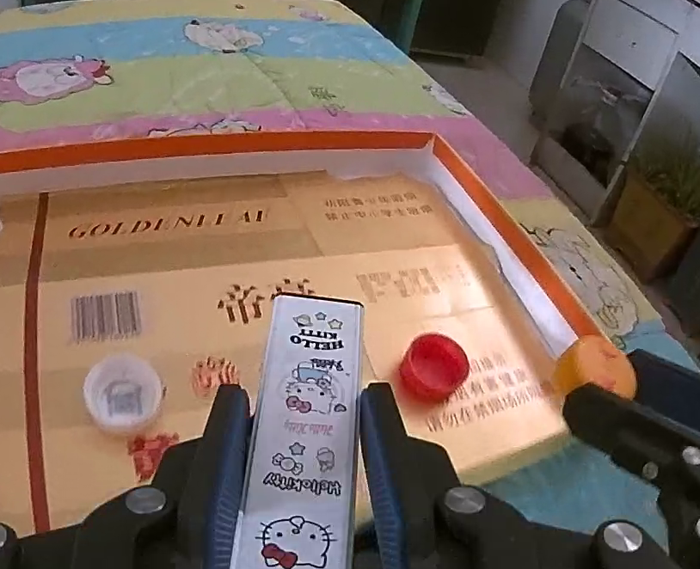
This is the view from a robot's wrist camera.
What depth does the camera see the surface at column 696, row 190 at?
Around 118.3 centimeters
Estimate the camera's range to the surface at column 693, row 247.
Around 112.8 centimeters
How much depth separates the surface at column 89, row 471 from the surface at column 668, row 75?
Around 91.6 centimeters
how far away is the surface at column 145, row 65 from the camera in this shot
Around 42.5 centimeters
Looking at this photo, is the surface at column 413, row 201 or the surface at column 401, row 461 farther from where the picture was taken?
The surface at column 413, row 201
